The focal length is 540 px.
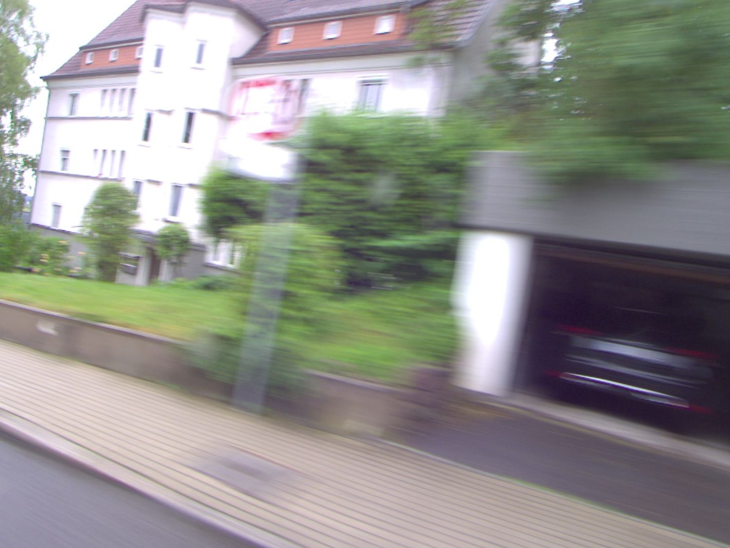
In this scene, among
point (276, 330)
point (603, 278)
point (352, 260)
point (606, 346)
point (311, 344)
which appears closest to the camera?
point (311, 344)

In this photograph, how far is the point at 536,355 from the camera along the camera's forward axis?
9131mm

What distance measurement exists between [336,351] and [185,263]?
1425 cm

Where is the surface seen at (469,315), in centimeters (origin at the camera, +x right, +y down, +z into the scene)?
(128, 50, 674)

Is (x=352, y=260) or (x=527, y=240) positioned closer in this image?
(x=527, y=240)

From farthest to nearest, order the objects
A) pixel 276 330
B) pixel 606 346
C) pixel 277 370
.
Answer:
pixel 606 346
pixel 276 330
pixel 277 370

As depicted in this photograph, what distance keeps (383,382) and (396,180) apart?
409cm

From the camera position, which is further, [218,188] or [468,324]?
[218,188]

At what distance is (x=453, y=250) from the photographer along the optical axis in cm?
783

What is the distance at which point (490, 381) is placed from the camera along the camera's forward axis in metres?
6.52

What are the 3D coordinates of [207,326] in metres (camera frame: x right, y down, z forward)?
(-1.81, 0.58, 6.10)

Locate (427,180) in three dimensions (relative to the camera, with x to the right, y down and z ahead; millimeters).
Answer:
(982, -1431, 8866)

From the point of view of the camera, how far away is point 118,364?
6.44 m

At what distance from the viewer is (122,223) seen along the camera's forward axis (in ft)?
40.3

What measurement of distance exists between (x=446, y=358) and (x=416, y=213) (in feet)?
11.1

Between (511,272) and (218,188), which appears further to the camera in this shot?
(218,188)

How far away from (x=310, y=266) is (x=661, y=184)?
145 inches

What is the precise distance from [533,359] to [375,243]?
3093 mm

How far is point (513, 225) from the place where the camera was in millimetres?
6463

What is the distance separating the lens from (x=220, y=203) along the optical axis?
11278mm

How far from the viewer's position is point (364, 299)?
7987mm

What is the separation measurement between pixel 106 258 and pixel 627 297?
11.6 meters

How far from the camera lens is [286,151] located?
5.35 meters
